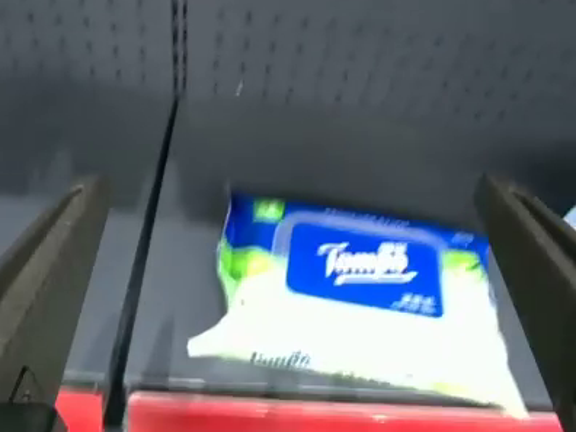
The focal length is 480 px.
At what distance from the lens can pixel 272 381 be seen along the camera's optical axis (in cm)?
29.5

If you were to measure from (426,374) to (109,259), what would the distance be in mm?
222

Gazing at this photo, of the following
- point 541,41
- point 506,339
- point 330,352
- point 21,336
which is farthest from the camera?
point 541,41

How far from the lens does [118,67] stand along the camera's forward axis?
449 mm

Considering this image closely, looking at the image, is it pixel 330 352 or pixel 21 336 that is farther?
pixel 330 352

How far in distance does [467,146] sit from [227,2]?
0.270m

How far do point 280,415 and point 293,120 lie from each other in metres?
0.281

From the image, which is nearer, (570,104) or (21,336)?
(21,336)

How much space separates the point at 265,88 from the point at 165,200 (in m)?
0.169

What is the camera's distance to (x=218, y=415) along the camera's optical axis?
0.283 meters

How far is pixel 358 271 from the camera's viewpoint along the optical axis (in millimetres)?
298

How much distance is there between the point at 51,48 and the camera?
0.430 metres

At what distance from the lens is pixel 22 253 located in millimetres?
87

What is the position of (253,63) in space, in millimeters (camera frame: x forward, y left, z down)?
(452, 33, -147)

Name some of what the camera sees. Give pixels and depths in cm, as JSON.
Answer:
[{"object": "wipes pack", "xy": [374, 303], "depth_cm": 28.7}]

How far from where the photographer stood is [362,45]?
44.3 centimetres

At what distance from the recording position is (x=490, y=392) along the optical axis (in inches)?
11.16

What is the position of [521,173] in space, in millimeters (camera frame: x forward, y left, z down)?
(469, -222, -41)
